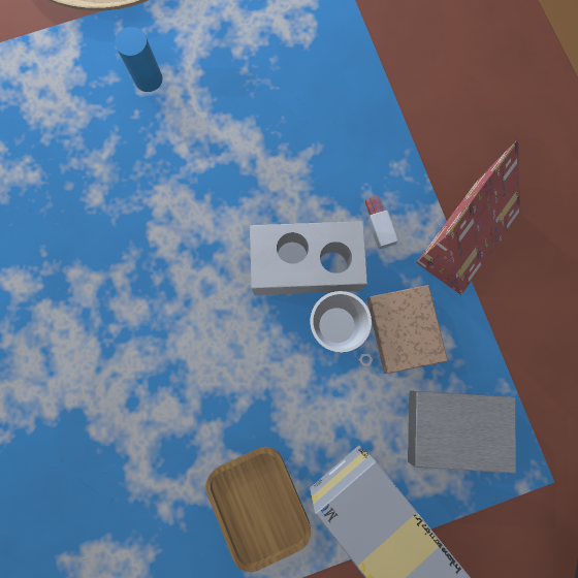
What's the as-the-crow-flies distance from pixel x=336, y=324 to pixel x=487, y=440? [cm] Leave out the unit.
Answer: 14.2
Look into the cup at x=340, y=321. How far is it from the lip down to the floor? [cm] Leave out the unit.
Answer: 3.1
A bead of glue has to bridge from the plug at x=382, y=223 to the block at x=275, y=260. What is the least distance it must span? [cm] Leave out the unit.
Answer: 1.2
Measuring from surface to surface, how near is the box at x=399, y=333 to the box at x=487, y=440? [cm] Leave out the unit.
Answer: 1.7
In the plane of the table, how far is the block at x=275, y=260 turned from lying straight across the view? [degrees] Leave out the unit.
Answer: 2
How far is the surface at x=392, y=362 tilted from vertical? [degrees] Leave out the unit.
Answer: 89
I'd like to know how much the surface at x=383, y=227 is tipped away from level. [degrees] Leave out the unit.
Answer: 0
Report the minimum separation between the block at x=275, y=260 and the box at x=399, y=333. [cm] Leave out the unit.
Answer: 0.9
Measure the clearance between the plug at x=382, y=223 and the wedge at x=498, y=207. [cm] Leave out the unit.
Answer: 2.3
